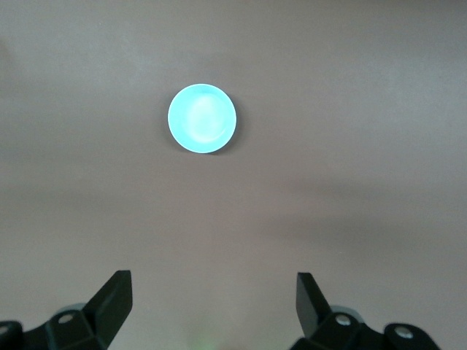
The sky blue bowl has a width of 12.2 cm.
